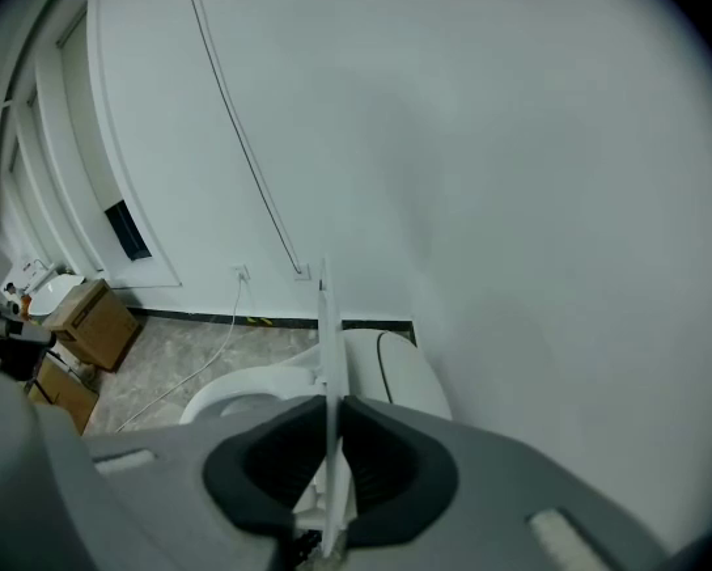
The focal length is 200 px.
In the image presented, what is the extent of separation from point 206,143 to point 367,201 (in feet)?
2.28

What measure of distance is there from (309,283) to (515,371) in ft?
2.92

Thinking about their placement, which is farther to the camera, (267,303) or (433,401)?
(267,303)

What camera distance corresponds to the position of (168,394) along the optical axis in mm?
752

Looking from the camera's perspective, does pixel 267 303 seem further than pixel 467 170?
Yes

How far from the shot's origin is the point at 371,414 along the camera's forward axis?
0.08m

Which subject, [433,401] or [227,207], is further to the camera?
[227,207]

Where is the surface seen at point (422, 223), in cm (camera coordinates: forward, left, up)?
(78.3, -27.0, 25.4)

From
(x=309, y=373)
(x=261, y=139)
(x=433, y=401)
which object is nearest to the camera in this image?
(x=433, y=401)

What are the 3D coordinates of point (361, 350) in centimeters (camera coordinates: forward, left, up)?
(35.2, -1.2, -11.9)

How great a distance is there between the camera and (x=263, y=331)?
1153 millimetres

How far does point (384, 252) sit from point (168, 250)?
121.7 cm

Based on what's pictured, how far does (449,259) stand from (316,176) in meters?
0.57

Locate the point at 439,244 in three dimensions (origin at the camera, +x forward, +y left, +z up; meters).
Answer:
(0.766, -0.332, 0.166)

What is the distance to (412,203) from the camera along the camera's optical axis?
2.419ft

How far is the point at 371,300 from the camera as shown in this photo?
1.05 metres

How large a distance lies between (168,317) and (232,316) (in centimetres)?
74.5

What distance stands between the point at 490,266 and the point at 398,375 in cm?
35.7

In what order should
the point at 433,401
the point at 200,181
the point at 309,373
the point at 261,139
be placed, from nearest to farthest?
the point at 433,401 < the point at 309,373 < the point at 261,139 < the point at 200,181

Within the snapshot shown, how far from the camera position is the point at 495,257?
0.43 meters

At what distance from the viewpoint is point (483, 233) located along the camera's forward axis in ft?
1.54

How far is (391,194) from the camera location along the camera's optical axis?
28.37 inches

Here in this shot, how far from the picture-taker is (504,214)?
0.38 metres
